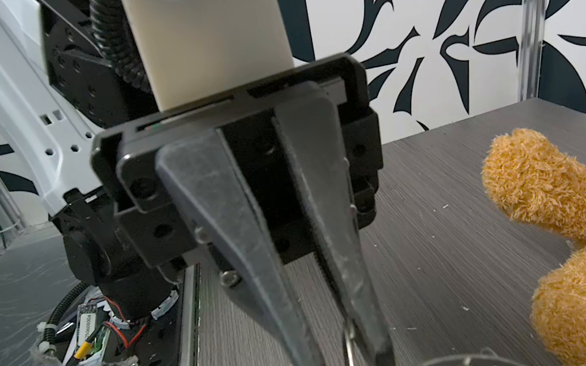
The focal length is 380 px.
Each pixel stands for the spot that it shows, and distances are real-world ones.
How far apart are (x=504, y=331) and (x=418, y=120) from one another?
546mm

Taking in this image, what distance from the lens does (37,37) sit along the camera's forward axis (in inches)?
11.59

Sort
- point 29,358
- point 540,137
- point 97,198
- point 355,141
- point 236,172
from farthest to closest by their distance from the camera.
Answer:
point 29,358
point 97,198
point 540,137
point 355,141
point 236,172

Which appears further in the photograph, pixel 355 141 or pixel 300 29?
pixel 300 29

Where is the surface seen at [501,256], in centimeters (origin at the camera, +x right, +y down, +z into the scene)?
(23.4, 7.8, 39.1)

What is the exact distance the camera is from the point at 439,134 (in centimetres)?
69.9

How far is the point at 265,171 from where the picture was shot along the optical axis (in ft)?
0.47

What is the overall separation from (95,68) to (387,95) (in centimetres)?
61.2

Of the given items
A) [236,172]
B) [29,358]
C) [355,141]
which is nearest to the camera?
[236,172]

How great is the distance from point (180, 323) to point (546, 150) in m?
0.39

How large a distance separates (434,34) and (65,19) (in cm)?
66.1

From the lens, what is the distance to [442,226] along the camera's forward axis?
46.1 centimetres

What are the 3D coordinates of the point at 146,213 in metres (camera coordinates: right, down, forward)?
(-0.051, 0.010, 0.148)

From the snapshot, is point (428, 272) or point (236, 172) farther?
point (428, 272)

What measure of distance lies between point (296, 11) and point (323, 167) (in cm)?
62.6

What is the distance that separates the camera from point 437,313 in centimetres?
35.3

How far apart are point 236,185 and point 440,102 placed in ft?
2.52

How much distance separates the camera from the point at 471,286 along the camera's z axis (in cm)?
36.7

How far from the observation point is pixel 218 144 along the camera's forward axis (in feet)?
0.41

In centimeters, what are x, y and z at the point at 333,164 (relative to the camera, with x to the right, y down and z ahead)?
(1.3, -0.5, 11.7)

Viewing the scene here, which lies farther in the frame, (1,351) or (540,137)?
(1,351)

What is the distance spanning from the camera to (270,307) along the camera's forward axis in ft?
0.32

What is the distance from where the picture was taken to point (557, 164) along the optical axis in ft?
0.91
